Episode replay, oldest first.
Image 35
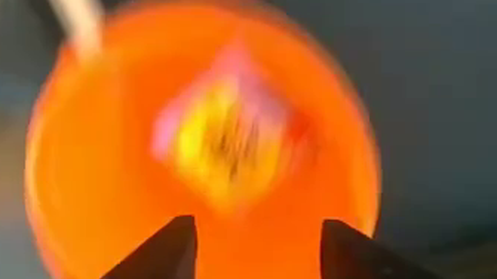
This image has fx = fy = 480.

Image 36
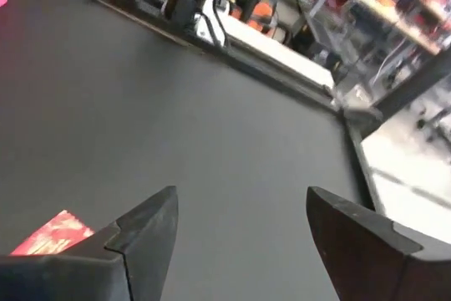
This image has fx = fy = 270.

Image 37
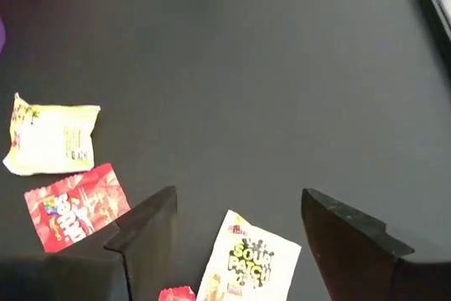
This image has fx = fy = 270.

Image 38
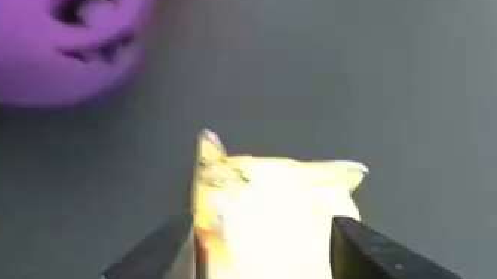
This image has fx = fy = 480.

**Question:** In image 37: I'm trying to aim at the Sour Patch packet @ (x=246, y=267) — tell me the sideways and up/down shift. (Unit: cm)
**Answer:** 1.4 cm to the right, 11.8 cm down.

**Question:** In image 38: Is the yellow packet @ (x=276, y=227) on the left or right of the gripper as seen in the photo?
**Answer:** Right.

